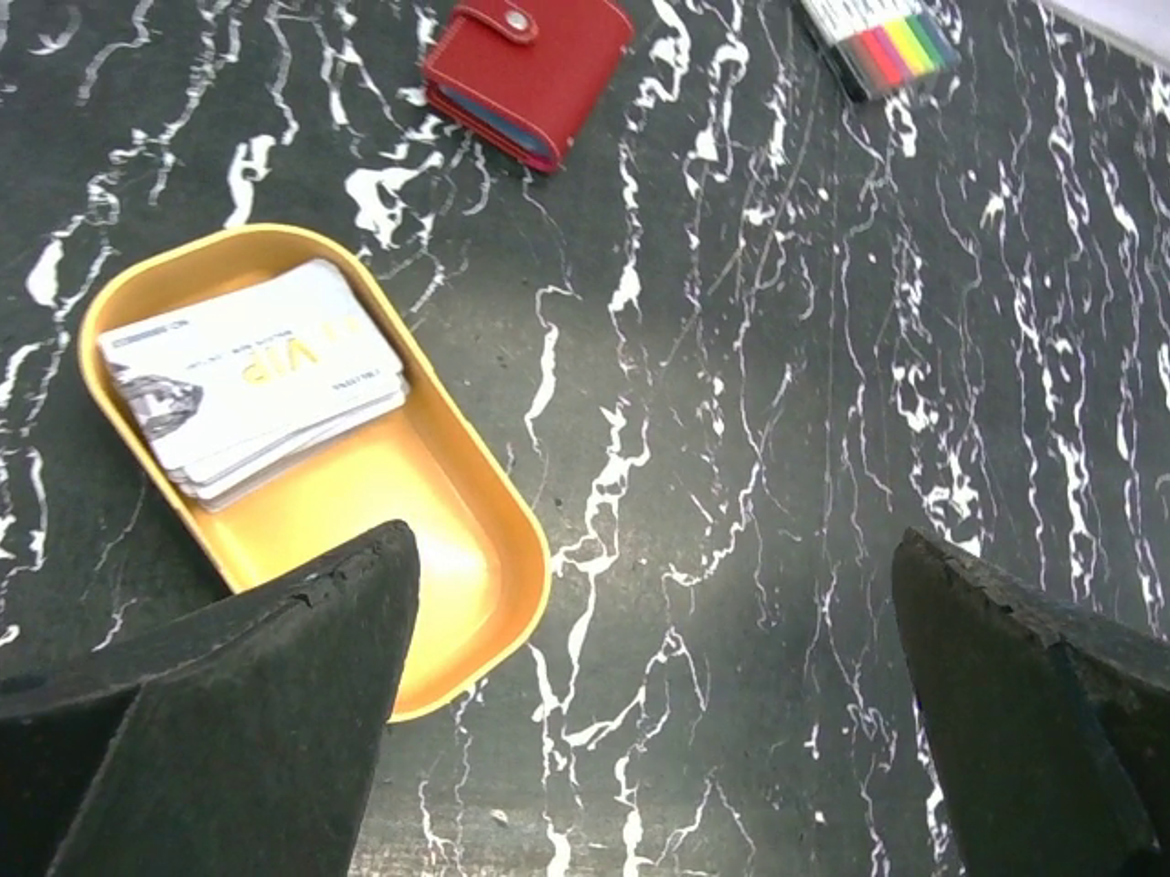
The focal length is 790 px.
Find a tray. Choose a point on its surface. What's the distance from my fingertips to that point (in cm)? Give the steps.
Where the fingertips would meet: at (653, 540), depth ≈ 14.9 cm
Tray: at (408, 470), depth ≈ 33.2 cm
Forward = object depth - fingertip depth = 33.2 - 14.9 = 18.3 cm
Right of the fingertips ≈ -10.6 cm
Down from the fingertips ≈ -0.7 cm
Total distance = √(forward² + right² + down²) = √(18.3² + (-10.6)² + (-0.7)²) = 21.2 cm
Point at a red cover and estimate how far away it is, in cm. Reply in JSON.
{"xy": [527, 53], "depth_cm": 38.8}
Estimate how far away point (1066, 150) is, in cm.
59.6
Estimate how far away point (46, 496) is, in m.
0.283
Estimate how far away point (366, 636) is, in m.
0.122
